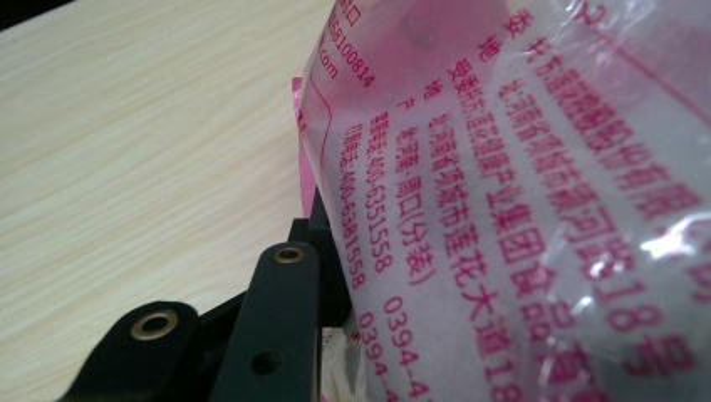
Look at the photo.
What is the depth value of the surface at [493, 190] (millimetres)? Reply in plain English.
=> It's roughly 63mm from the lens.
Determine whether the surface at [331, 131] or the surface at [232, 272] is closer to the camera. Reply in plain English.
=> The surface at [331, 131], I think.
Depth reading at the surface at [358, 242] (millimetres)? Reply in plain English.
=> Somewhere near 77mm.
